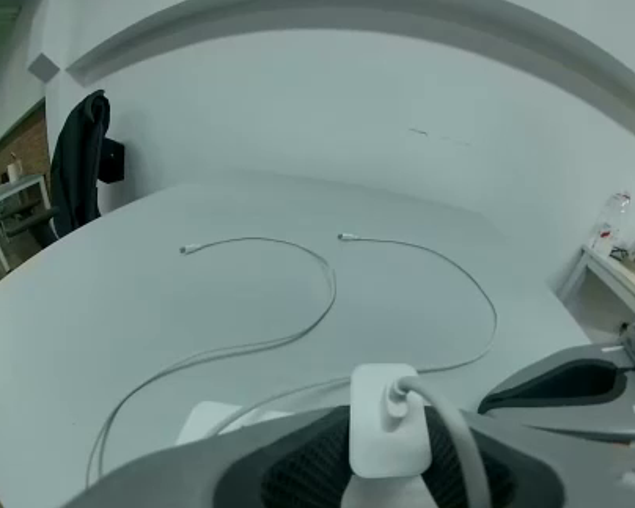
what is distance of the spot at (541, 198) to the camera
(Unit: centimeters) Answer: Around 70.5 cm
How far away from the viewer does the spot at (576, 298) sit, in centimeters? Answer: Around 70.1 cm
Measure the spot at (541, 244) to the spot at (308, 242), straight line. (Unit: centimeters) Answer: Around 104.3 cm
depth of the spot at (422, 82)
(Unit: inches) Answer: Around 29.9 in
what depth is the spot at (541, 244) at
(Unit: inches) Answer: Around 29.8 in
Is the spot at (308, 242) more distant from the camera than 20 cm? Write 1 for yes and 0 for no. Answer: 1
